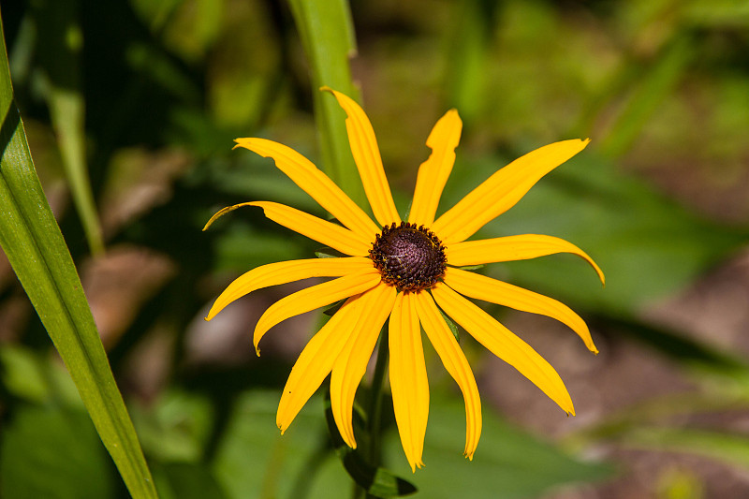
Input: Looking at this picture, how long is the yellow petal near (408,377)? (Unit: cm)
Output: Looks like 3.1cm.
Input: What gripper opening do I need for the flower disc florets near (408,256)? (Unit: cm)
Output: Somewhere near 1.4cm.
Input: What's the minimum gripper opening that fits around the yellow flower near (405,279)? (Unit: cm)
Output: I'd say 7.1cm.
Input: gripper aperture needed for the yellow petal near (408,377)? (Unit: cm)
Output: It's about 0.6cm across.
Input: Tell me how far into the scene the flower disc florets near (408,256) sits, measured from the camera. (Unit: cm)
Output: It's roughly 19.2cm from the lens.
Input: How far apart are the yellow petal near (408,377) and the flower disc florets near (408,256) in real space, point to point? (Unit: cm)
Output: It's about 2.3cm.
